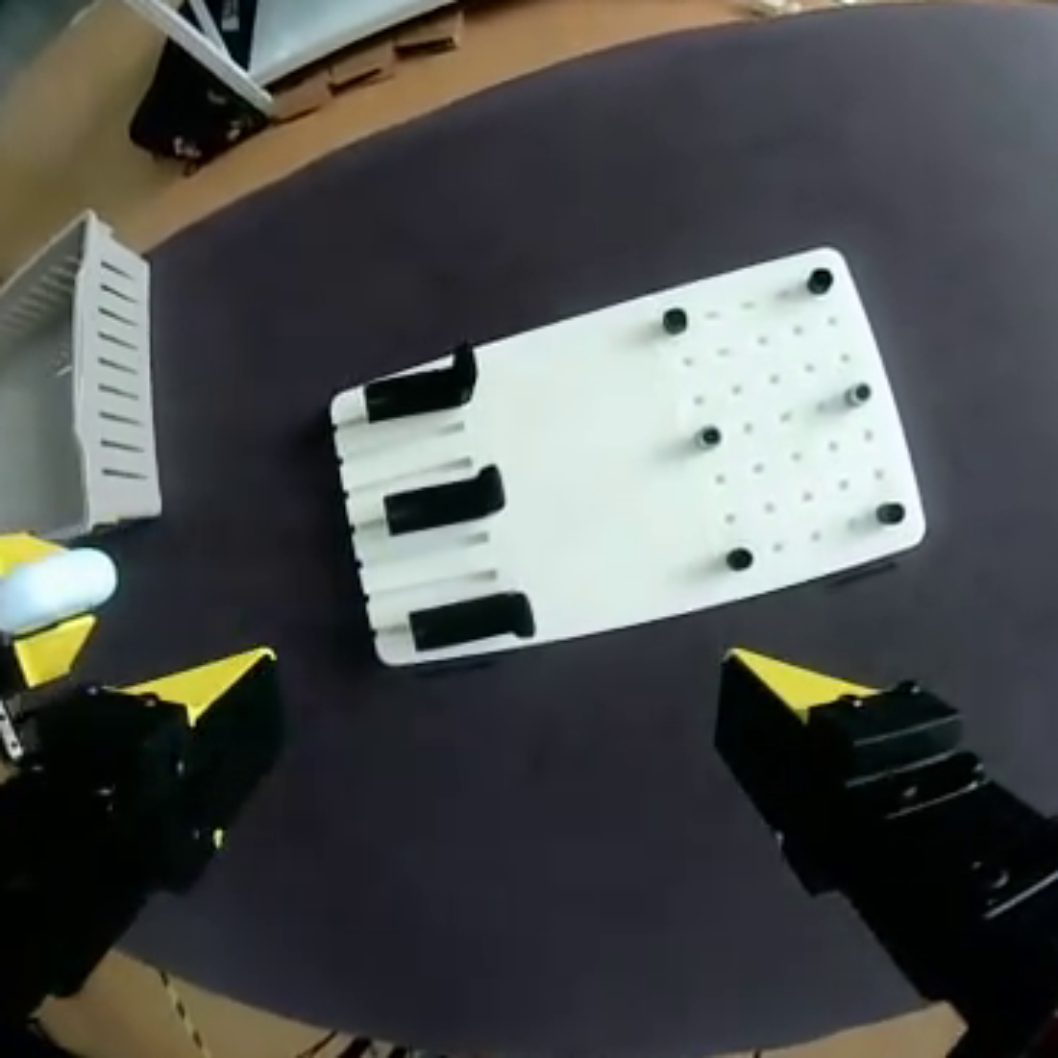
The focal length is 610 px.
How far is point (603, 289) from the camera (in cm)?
31.8
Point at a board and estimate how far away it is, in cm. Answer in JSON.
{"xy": [785, 428], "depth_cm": 27.9}
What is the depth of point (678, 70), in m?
0.319
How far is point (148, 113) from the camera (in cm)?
133.4
